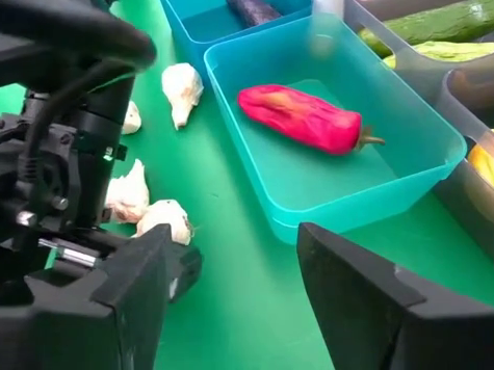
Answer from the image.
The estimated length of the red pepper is 12.2 cm.
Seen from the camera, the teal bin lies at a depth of 27.4 cm.
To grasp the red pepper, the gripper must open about 4.1 cm.
